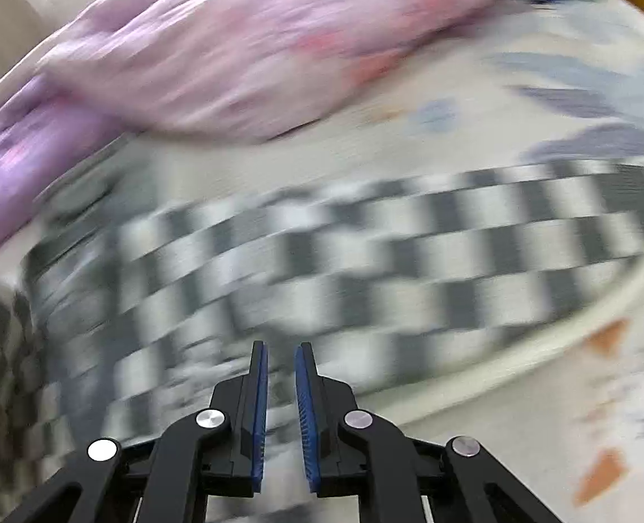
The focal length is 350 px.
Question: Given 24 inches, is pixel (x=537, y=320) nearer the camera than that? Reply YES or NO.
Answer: YES

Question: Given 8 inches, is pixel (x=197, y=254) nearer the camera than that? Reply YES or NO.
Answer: NO

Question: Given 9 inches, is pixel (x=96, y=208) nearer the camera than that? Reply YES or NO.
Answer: NO

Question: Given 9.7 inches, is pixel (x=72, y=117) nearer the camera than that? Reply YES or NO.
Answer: NO

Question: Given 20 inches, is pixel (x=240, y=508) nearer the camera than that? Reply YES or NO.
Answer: YES

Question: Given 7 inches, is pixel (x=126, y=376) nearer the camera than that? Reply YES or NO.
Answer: NO

